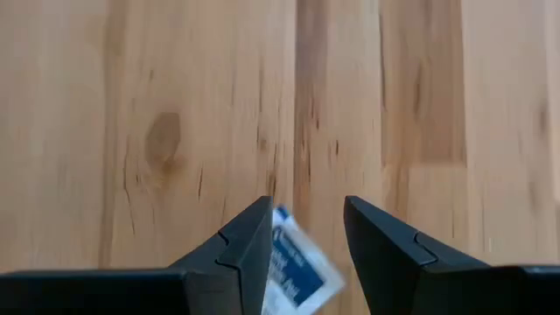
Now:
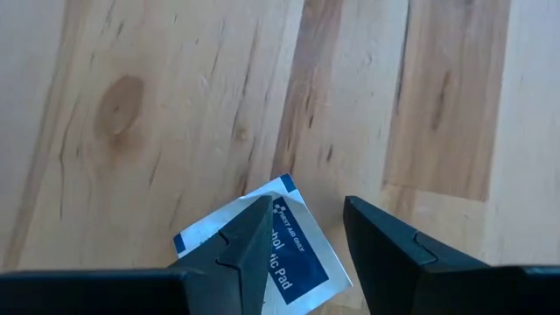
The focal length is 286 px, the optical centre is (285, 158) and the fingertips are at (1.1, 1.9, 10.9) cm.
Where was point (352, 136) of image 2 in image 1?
[352, 131]
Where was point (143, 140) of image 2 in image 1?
[186, 161]
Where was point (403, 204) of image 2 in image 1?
[401, 179]
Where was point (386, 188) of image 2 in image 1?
[385, 168]
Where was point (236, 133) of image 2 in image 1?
[260, 144]
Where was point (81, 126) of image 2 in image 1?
[136, 158]
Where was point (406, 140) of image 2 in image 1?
[395, 126]
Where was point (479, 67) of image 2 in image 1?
[444, 58]
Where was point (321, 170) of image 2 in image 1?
[332, 162]
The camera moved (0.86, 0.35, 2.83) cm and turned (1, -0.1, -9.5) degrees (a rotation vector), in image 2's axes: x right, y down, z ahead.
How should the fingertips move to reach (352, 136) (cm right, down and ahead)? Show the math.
In image 1: (352, 131)
Lens distortion: small
Without the rotation = (352, 131) rotated by (-1, 0.1, 9.5) degrees = (356, 147)
Disparity in y = 147 - 136 = 11 px
Pixels from centre = 147 - 158 = -11 px
Depth = (focal length · move down - pixels from centre · move ahead) / disparity = (286 · 0.35 - (-11) · 2.83) / 11 = (100.1 - (-31.13)) / 11 = 131.23 / 11 = 11.9 cm
Right of the camera = (x - centre x) · depth / focal length = (352 - 285) · 11.9 / 286 = 2.8 cm
Down from the camera = (y - centre y) · depth / focal length = (136 - 158) · 11.9 / 286 = -0.9 cm
Offset = (right, down, depth) - fingertips = (2.8, -0.9, 11.9) - (1.1, 1.9, 10.9) = (1.7, -2.8, 1.0) cm
If I closed now, would that point be between the fingertips? no
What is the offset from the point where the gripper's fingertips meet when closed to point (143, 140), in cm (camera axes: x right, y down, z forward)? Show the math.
In image 1: (186, 161)
Lens distortion: small
Without the rotation = (186, 161) rotated by (-1, 0.1, 9.5) degrees = (187, 150)
Disparity in x = 187 - 143 = 44 px
Pixels from centre = 187 - 285 = -98 px
Depth = (focal length · move right - pixels from centre · move ahead) / disparity = (286 · 0.86 - (-98) · 2.83) / 44 = (245.96 - (-277.34)) / 44 = 523.3 / 44 = 11.9 cm
Right of the camera = (x - centre x) · depth / focal length = (143 - 285) · 11.9 / 286 = -5.9 cm
Down from the camera = (y - centre y) · depth / focal length = (140 - 158) · 11.9 / 286 = -0.7 cm
Offset = (right, down, depth) - fingertips = (-5.9, -0.7, 11.9) - (1.1, 1.9, 10.9) = (-7.0, -2.6, 1.0) cm
If I closed now, would that point be between the fingertips? no
